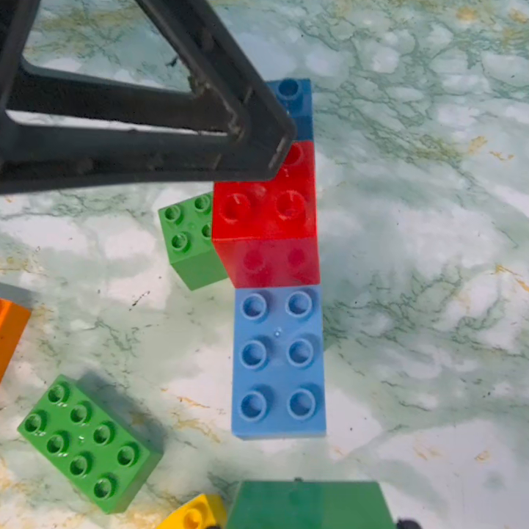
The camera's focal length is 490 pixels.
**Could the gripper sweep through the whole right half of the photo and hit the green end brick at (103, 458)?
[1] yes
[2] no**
2

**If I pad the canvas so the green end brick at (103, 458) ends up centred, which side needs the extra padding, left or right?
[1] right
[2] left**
2

